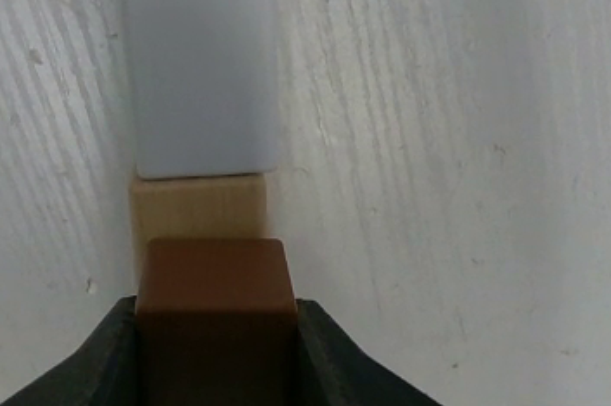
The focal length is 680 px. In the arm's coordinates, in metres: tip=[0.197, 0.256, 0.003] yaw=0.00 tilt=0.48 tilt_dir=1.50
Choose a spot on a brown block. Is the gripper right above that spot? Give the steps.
Brown block: pixel (215, 386)
Where the gripper would land: (222, 296)
Gap right in the image ≈ -0.002 m
Gap up in the image ≈ -0.005 m
Image right, in the arm's axes = (cos(yaw), sin(yaw)) = (cos(0.00), sin(0.00)) = (1.000, 0.000)
Image up, in the arm's axes = (-sin(yaw), cos(yaw)) = (0.000, 1.000)
Move = gap right × image right + gap up × image up = -0.002 × (1.000, 0.000) + (-0.005) × (0.000, 1.000) = (-0.002, -0.005) m
New position = tip + move = (0.197, 0.256) + (-0.002, -0.005) = (0.195, 0.251) m
Length of the move = √((-0.002)² + (-0.005)²) = 0.005 m
Lined up (within 0.02 m)? 0.005 < 0.02, so yes
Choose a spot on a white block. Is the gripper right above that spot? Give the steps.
White block: pixel (198, 25)
Where the gripper would land: (222, 296)
Gap right in the image ≈ -0.005 m
Gap up in the image ≈ 0.056 m
Image right, in the arm's axes = (cos(yaw), sin(yaw)) = (cos(0.00), sin(0.00)) = (1.000, 0.000)
Image up, in the arm's axes = (-sin(yaw), cos(yaw)) = (0.000, 1.000)
Move = gap right × image right + gap up × image up = -0.005 × (1.000, 0.000) + 0.056 × (0.000, 1.000) = (-0.005, 0.056) m
New position = tip + move = (0.197, 0.256) + (-0.005, 0.056) = (0.192, 0.312) m
Length of the move = √((-0.005)² + 0.056²) = 0.056 m
Lined up (within 0.02 m)? 0.056 ≥ 0.02, so no
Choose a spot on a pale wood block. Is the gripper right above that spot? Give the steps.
Pale wood block: pixel (199, 204)
Where the gripper would land: (222, 296)
Gap right in the image ≈ -0.005 m
Gap up in the image ≈ 0.018 m
Image right, in the arm's axes = (cos(yaw), sin(yaw)) = (cos(0.00), sin(0.00)) = (1.000, 0.000)
Image up, in the arm's axes = (-sin(yaw), cos(yaw)) = (0.000, 1.000)
Move = gap right × image right + gap up × image up = -0.005 × (1.000, 0.000) + 0.018 × (0.000, 1.000) = (-0.005, 0.018) m
New position = tip + move = (0.197, 0.256) + (-0.005, 0.018) = (0.192, 0.274) m
Length of the move = √((-0.005)² + 0.018²) = 0.019 m
Lined up (within 0.02 m)? 0.019 < 0.02, so yes
